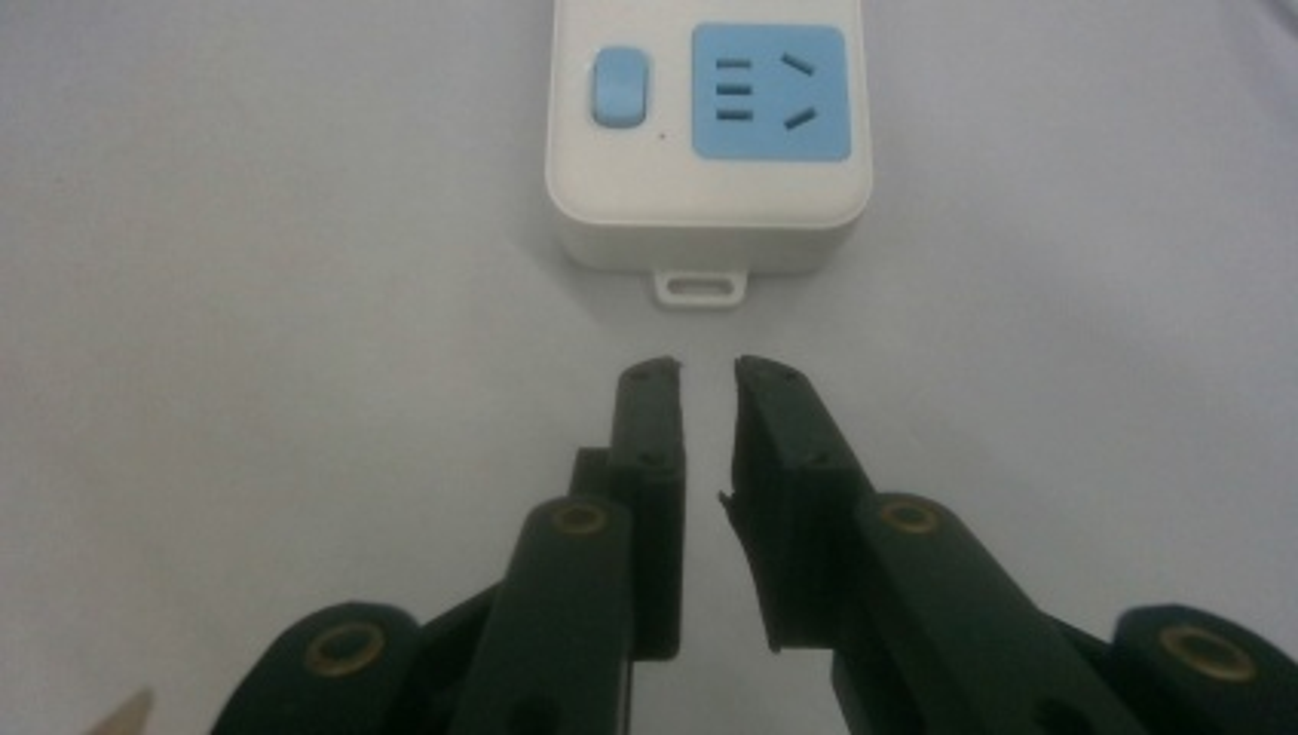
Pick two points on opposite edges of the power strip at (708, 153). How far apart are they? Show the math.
True span ~ 6.9 cm
Edges: (549, 153), (870, 153)
Span in pixels = 870 - 549 = 321 px
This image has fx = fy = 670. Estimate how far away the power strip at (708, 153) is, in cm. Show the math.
Depth = focal length * true span / span in pixels = 670 * 6.9 / 321 = 14.4 cm
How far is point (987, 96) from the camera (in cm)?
17.9
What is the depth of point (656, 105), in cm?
14.5
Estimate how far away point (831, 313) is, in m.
0.165
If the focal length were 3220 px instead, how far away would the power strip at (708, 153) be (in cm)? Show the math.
Depth = focal length * true span / span in pixels = 3220 * 6.9 / 321 = 69.2 cm
